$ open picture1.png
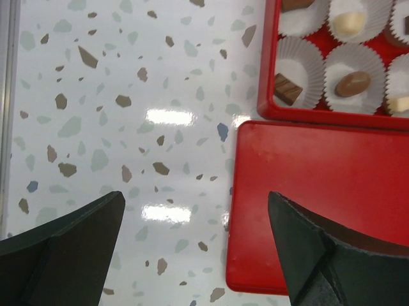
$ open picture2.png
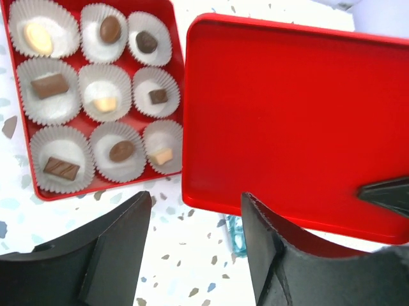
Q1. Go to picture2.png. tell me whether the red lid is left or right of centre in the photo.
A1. right

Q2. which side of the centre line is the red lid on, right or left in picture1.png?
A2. right

